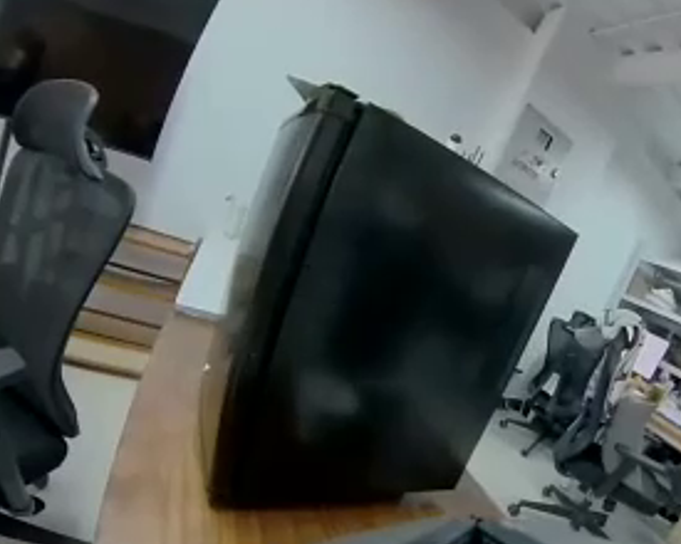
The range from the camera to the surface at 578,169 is 225.3cm.
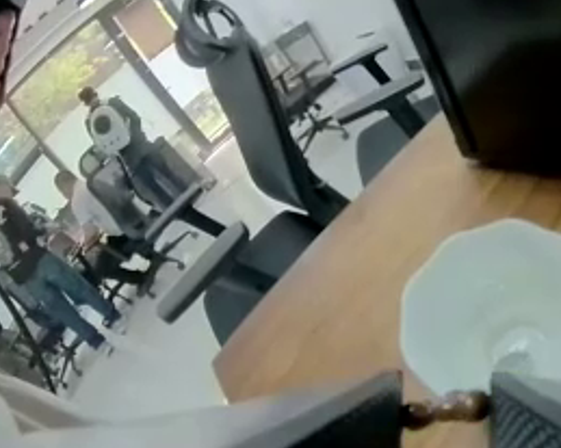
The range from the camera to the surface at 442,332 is 15.4cm.
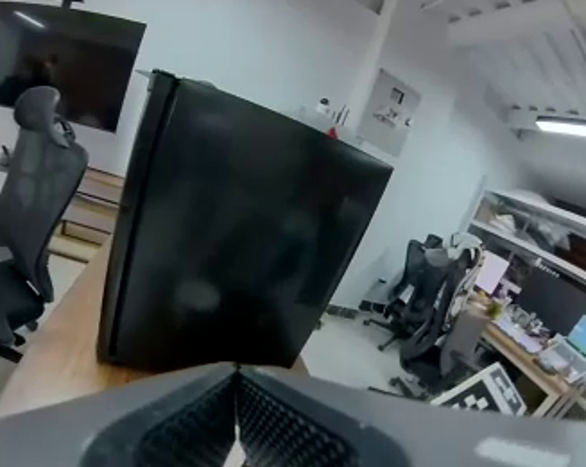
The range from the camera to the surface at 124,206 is 31.0cm.
